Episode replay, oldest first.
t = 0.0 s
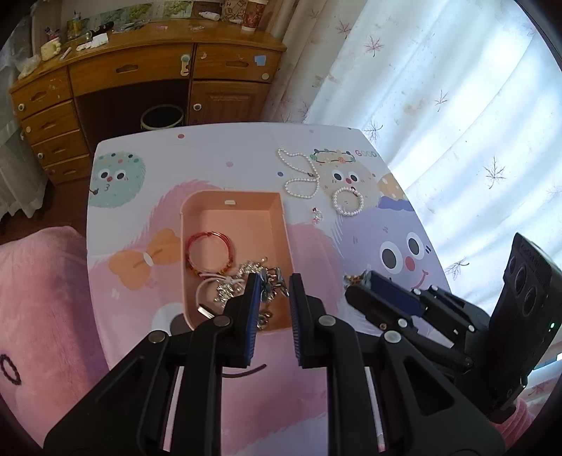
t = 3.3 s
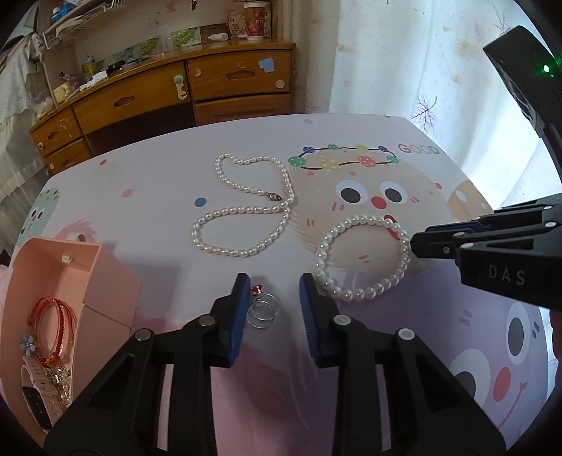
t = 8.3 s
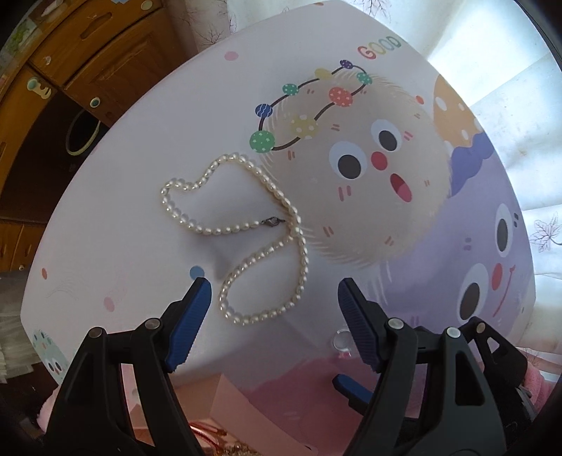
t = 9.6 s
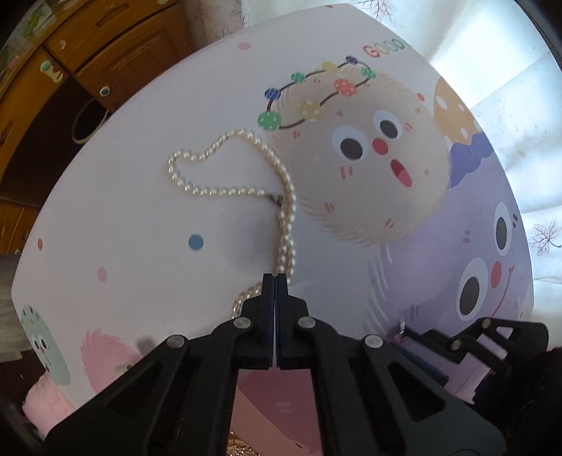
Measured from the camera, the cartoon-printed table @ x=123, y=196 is 13 centimetres away.
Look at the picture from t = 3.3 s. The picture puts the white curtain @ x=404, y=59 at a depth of 25 centimetres.
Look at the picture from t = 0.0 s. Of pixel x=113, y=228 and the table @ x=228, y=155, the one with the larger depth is the table @ x=228, y=155.
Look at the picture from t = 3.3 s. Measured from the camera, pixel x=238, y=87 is 60 centimetres away.
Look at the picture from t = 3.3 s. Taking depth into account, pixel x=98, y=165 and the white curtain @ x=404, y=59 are 53 centimetres apart.
